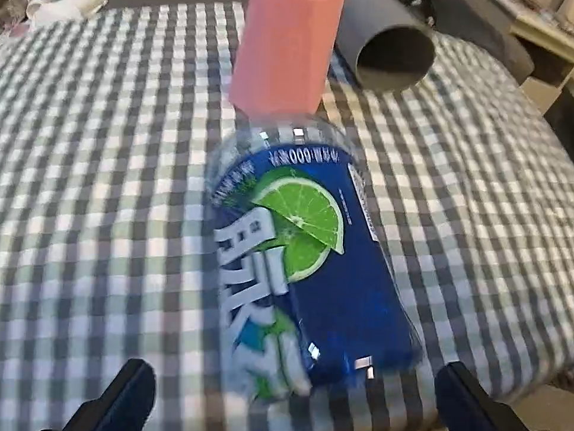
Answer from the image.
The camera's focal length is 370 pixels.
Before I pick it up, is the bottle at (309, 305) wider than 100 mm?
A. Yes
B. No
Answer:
B
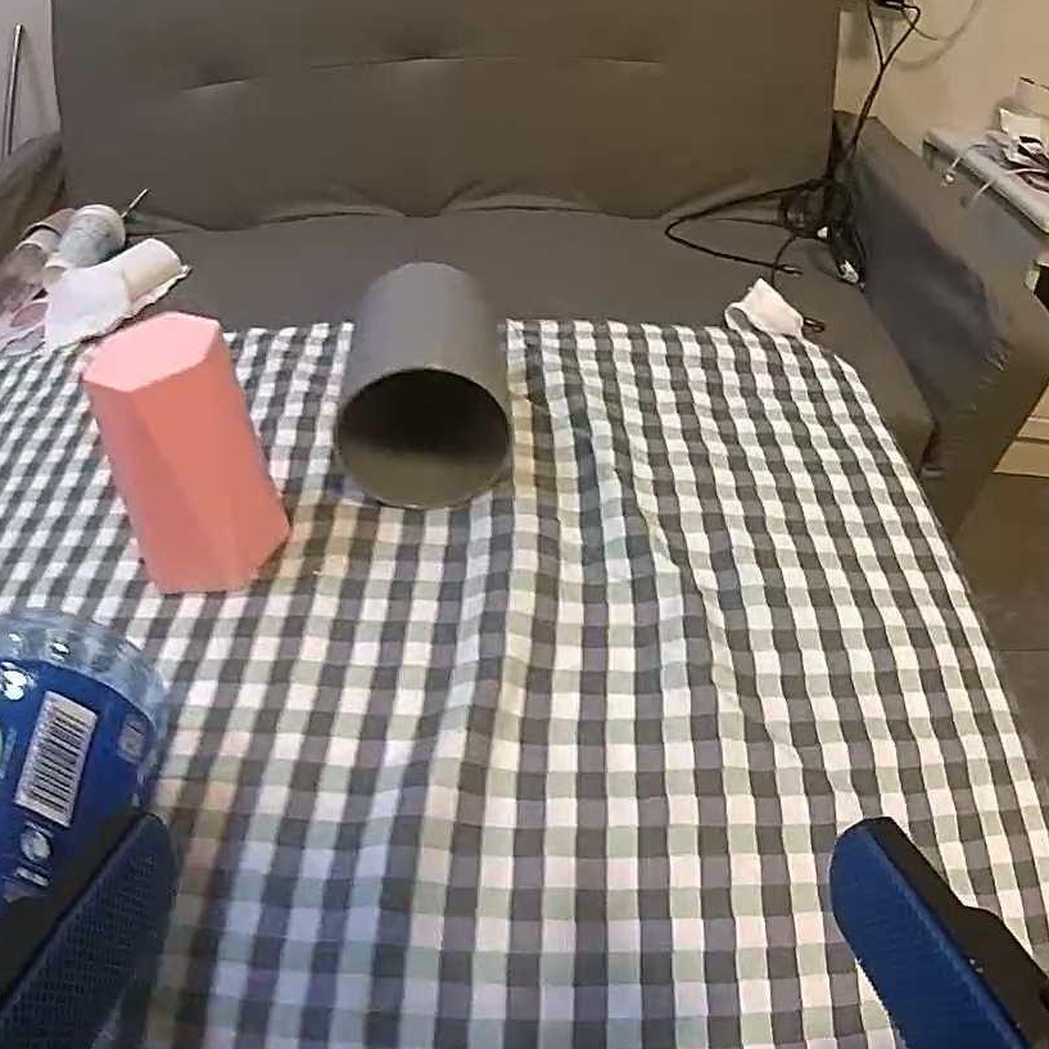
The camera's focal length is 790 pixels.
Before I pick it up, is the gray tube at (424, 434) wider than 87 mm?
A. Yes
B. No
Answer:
B
